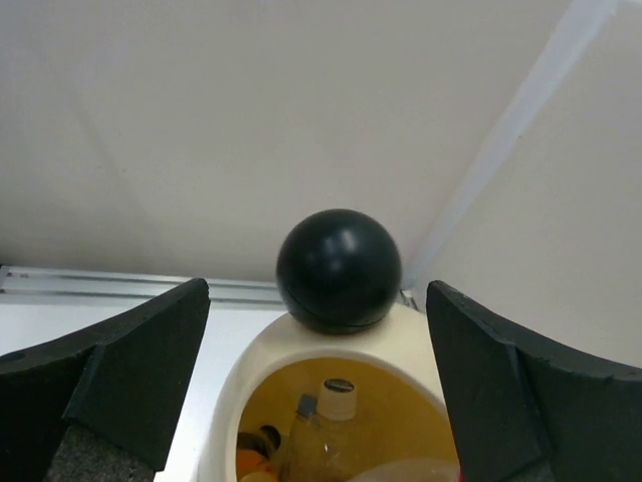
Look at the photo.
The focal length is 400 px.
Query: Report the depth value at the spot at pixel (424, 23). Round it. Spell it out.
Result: forty-six centimetres
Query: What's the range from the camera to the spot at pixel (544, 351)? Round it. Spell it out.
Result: eight centimetres
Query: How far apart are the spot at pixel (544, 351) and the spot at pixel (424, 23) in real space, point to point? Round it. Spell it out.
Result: forty-eight centimetres
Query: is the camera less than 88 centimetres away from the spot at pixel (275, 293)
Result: yes
